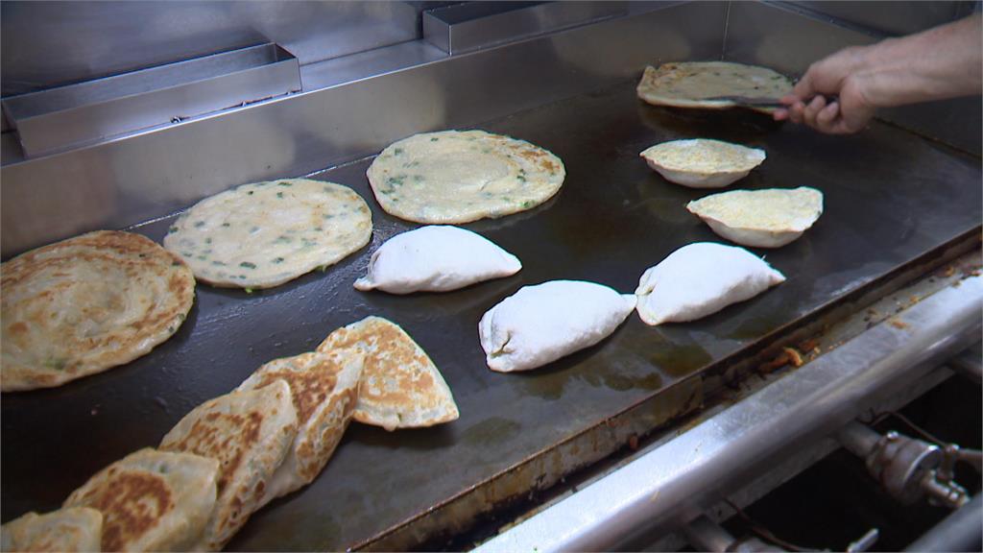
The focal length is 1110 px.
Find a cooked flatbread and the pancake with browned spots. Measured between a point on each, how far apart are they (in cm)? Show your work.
Cooked flatbread: at (271, 232), depth ≈ 106.0 cm
Pancake with browned spots: at (462, 176), depth ≈ 115.3 cm
Gap across the image ≈ 19.1 cm
Depth gap = 115.3 - 106.0 = 9.3 cm
Distance = √(gap across the image² + depth gap²) = √(19.1² + 9.3²) = 21.2 cm
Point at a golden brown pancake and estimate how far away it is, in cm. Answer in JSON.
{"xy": [237, 450], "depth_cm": 80.5}
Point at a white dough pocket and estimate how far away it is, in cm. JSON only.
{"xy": [436, 261], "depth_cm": 98.9}
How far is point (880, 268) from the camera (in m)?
1.029
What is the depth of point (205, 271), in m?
1.008
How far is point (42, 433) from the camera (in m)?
0.870
